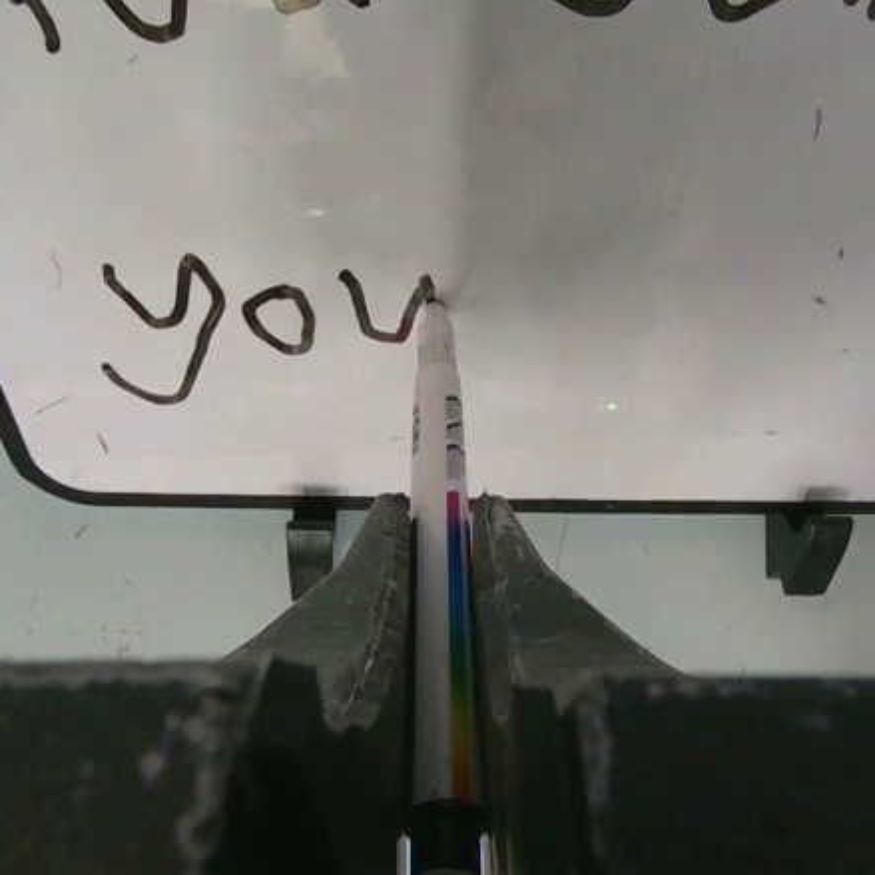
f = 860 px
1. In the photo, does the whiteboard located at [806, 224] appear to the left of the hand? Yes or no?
No.
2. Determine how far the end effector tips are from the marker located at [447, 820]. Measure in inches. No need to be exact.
3 inches from the fingertips.
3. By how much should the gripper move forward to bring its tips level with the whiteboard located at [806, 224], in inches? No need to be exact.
That'd be 3 inches.
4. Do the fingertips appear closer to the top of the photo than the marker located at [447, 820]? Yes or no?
Yes.
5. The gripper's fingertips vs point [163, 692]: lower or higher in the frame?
The gripper's fingertips are higher in the frame.
